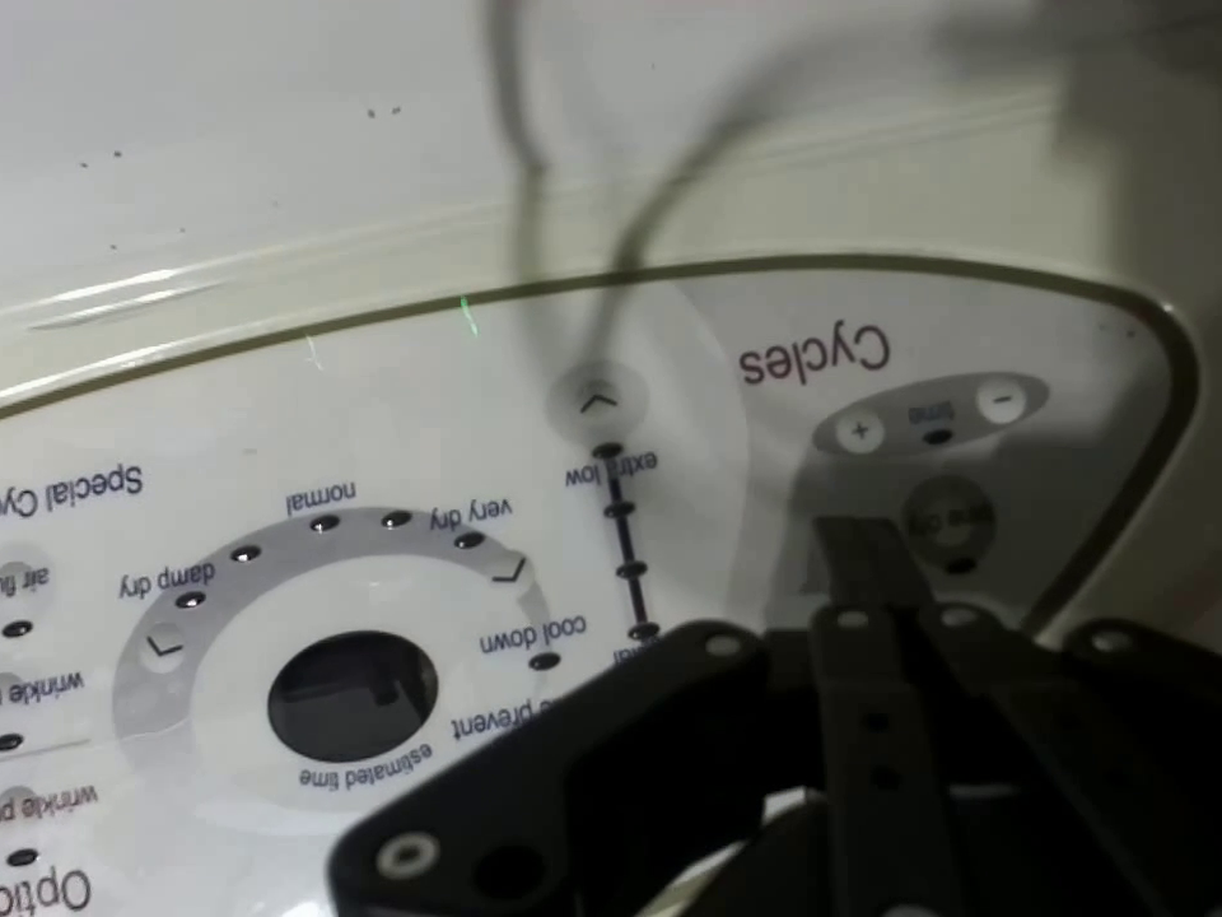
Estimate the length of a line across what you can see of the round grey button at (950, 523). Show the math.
Physical span ≈ 1.9 cm
Opposite edges: (908, 502), (990, 543)
Span in pixels = sqrt((990 - 908)^2 + (543 - 502)^2) = 92 px
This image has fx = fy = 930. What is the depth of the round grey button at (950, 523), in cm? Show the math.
Distance from the camera = focal length * physical span / span in pixels = 930 * 1.9 / 92 = 19.2 cm
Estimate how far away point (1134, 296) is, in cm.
19.8
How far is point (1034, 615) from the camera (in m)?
0.193
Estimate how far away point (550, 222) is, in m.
0.206
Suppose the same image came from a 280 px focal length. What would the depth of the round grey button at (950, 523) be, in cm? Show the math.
Distance from the camera = focal length * physical span / span in pixels = 280 * 1.9 / 92 = 5.8 cm
